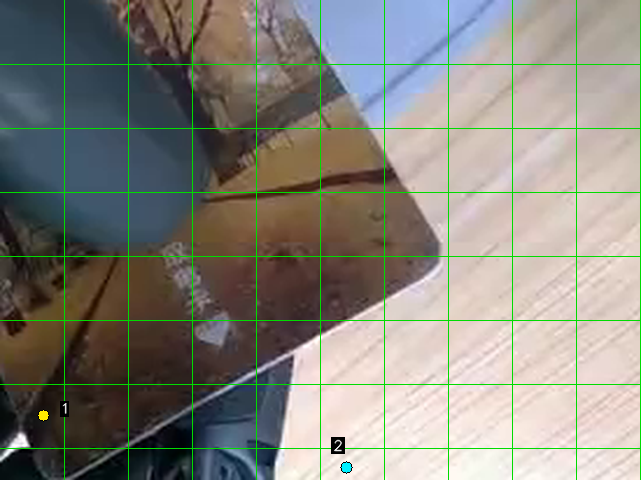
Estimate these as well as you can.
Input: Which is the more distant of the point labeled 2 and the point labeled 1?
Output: My answer is the point labeled 2.
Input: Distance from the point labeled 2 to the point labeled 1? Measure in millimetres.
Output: About 135 mm, straight-line.
